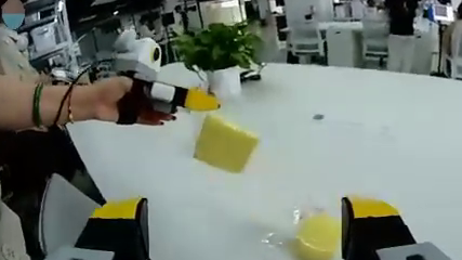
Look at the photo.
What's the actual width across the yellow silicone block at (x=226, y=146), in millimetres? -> 76
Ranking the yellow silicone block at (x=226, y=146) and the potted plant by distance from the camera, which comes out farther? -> potted plant
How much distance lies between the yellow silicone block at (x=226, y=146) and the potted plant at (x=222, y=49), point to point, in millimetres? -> 640
